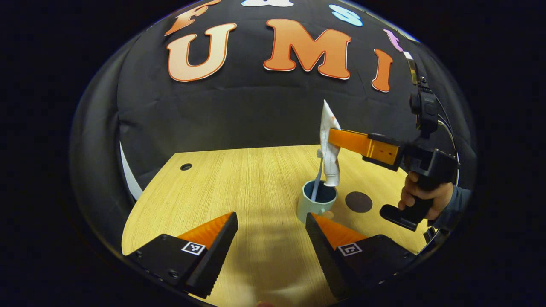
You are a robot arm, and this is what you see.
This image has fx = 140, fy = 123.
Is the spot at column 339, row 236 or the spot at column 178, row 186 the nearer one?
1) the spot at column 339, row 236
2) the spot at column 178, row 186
1)
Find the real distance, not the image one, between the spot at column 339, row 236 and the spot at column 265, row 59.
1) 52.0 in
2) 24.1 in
2)
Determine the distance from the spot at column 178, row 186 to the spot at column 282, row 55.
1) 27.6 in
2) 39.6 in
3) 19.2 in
1)
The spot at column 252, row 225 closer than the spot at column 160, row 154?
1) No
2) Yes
2)
